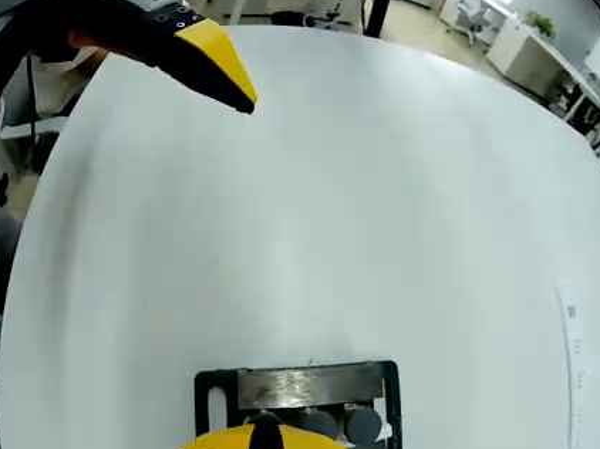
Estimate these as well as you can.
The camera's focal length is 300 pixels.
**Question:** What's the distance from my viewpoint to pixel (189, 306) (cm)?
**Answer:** 19.1 cm

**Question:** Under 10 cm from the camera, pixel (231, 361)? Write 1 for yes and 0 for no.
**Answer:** 0

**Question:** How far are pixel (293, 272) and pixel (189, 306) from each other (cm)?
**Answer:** 7.8 cm

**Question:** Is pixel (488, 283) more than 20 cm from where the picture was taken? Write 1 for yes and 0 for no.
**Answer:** 1

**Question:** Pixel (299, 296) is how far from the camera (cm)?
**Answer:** 20.8 cm

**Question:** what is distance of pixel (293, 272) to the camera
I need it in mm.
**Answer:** 217 mm

